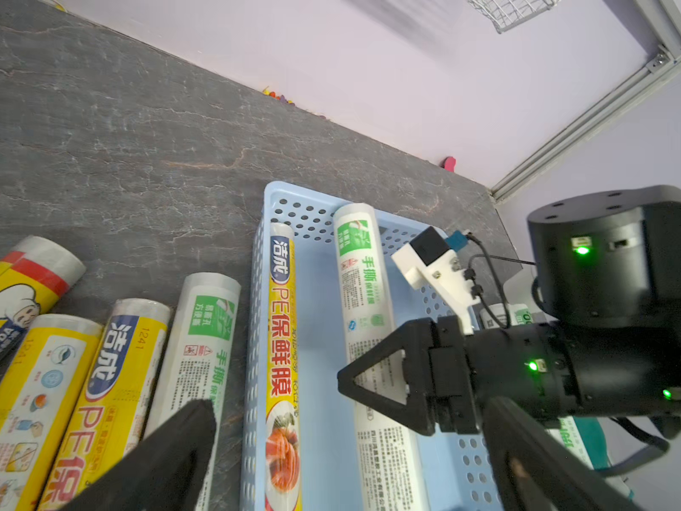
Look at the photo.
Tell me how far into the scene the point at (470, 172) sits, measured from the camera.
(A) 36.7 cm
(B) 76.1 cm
B
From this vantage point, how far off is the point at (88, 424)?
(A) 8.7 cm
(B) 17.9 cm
B
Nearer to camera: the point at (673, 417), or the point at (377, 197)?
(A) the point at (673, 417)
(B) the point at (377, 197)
A
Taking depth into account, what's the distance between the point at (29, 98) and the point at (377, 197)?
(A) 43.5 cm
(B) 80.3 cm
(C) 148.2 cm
A
